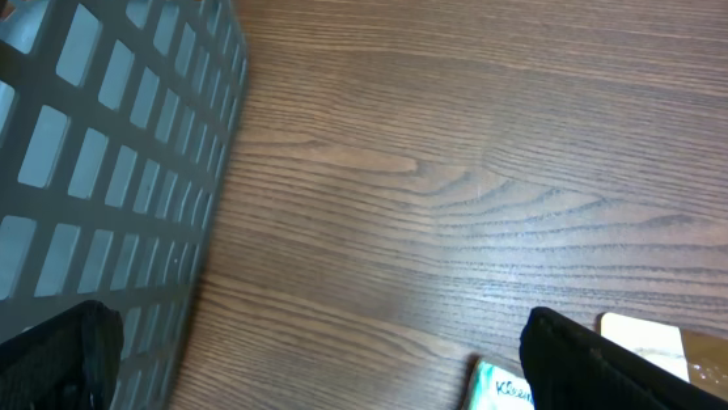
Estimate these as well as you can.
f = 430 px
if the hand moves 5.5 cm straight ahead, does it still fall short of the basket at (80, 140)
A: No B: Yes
B
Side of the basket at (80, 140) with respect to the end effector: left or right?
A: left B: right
A
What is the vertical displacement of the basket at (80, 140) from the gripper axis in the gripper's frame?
up 1.3 cm
